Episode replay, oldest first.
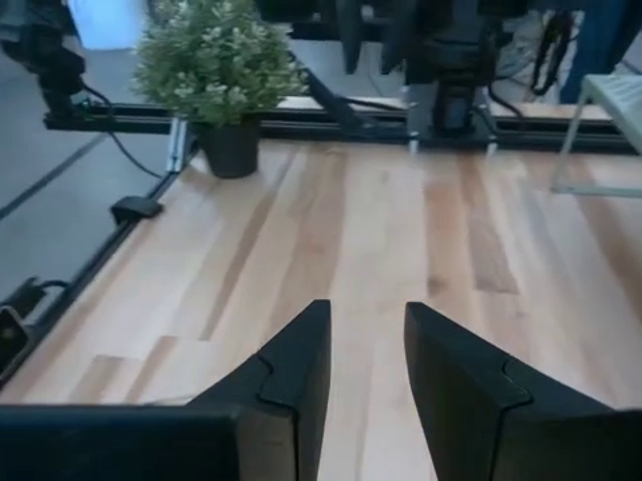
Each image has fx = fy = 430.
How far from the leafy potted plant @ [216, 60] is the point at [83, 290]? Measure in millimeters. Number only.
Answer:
260
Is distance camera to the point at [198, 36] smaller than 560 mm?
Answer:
yes
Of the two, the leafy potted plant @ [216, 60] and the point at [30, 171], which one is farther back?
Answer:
point at [30, 171]
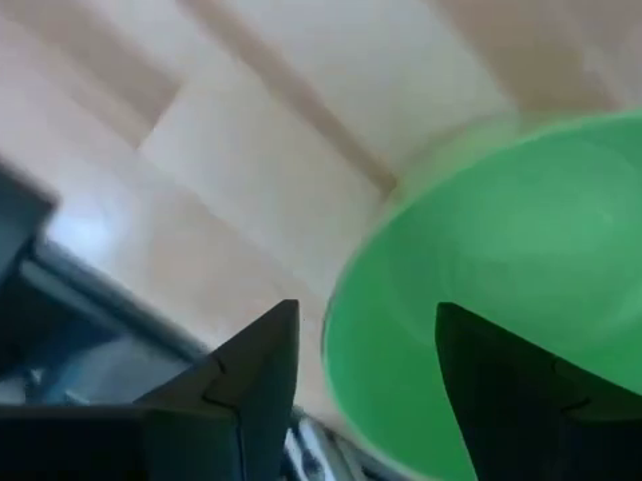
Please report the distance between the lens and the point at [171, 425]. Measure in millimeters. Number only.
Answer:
40
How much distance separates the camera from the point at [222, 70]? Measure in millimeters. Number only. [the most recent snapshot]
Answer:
118
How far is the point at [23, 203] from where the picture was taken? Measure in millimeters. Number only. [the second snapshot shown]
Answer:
141
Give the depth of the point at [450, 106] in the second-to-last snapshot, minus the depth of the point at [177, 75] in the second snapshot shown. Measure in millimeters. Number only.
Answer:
470
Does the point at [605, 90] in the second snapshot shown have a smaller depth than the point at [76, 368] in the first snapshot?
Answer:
yes
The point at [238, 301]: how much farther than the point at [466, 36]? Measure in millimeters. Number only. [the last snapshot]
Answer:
54
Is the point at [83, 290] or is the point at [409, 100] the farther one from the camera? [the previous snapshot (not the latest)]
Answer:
point at [409, 100]
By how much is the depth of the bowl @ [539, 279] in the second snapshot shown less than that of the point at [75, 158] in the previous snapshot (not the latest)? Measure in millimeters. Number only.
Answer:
2201
